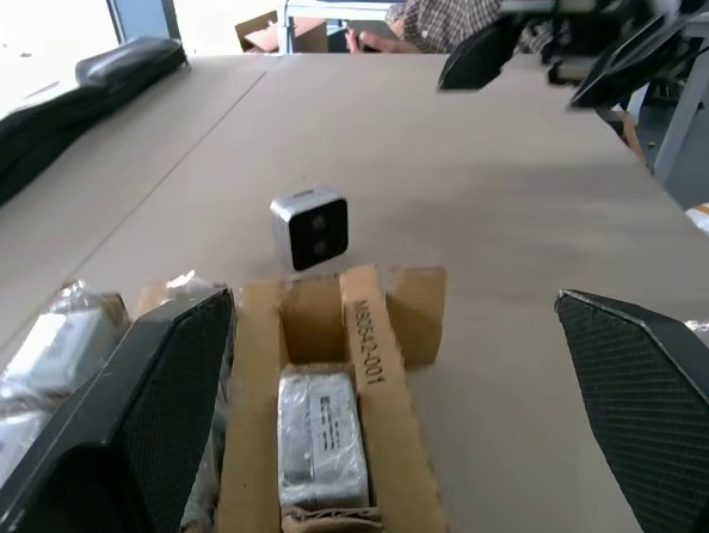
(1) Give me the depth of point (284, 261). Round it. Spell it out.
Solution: twenty-seven centimetres
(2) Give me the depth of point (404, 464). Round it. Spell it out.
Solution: fourteen centimetres
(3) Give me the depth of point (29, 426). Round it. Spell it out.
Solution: thirteen centimetres
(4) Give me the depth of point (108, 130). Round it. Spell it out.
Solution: forty-five centimetres
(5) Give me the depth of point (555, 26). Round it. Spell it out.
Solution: twenty-six centimetres
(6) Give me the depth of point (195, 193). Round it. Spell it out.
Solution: thirty-five centimetres
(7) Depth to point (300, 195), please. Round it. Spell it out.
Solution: twenty-six centimetres
